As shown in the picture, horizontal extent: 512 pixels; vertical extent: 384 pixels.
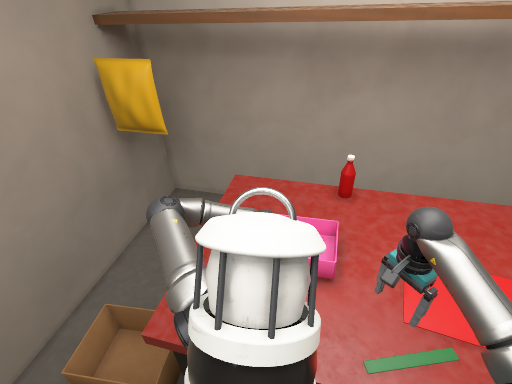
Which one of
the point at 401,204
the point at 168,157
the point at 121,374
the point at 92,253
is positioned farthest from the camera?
the point at 168,157

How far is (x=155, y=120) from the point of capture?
178.4cm

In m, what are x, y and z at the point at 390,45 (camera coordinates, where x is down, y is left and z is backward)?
(-0.865, -0.794, -1.718)

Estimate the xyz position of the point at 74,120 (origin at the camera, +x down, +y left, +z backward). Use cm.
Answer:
(-40.9, 103.8, -166.6)

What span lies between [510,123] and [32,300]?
2.942 meters

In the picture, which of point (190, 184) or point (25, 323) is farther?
point (190, 184)

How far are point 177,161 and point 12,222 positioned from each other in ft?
4.625

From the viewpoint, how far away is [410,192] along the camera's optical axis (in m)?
2.238

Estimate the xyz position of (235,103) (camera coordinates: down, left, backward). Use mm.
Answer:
(-665, 154, -2187)

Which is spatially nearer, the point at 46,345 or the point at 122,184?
the point at 46,345

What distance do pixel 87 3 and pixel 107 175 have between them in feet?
3.314

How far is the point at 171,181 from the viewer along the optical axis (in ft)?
9.129

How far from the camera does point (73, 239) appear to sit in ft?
5.776

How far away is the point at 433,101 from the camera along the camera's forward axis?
1831mm

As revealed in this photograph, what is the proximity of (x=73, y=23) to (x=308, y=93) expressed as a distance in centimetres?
143.8

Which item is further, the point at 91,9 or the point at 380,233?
the point at 91,9

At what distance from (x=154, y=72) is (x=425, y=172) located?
214.6 centimetres

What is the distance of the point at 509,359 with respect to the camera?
0.366 m

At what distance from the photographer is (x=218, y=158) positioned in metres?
2.526

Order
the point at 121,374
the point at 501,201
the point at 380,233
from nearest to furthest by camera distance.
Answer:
the point at 380,233, the point at 121,374, the point at 501,201

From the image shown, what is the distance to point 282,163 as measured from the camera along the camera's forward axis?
93.94 inches

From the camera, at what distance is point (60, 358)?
5.229 ft

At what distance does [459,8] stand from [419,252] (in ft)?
4.291
